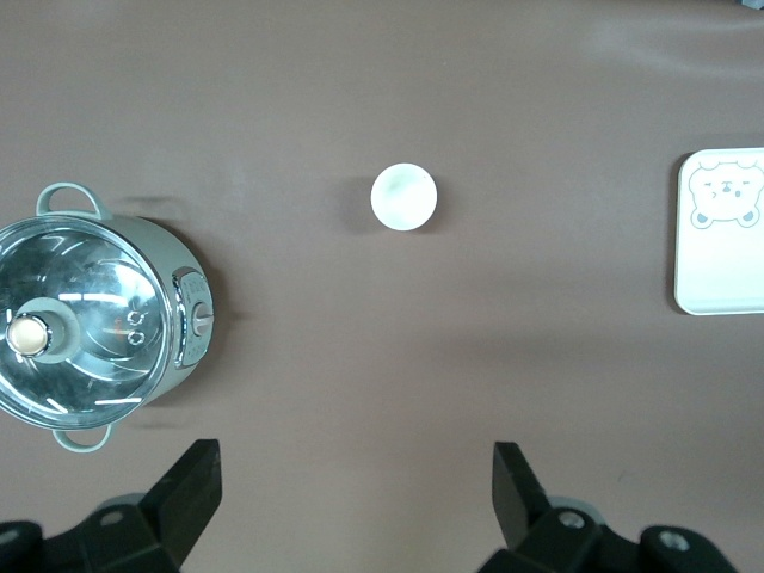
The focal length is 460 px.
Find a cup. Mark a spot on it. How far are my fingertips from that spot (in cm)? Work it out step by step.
Where the fingertips would meet: pixel (356, 466), depth ≈ 16.4 cm
Cup: pixel (405, 197), depth ≈ 57.6 cm
Ahead = object depth - fingertip depth = 57.6 - 16.4 = 41.2 cm
Right of the fingertips ≈ 3.5 cm
Down from the fingertips ≈ -17.9 cm
Straight-line distance = √(ahead² + right² + down²) = √(41.2² + 3.5² + (-17.9)²) = 45.1 cm
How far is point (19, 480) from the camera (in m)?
0.67
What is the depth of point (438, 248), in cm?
63.0
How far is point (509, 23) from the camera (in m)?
0.60
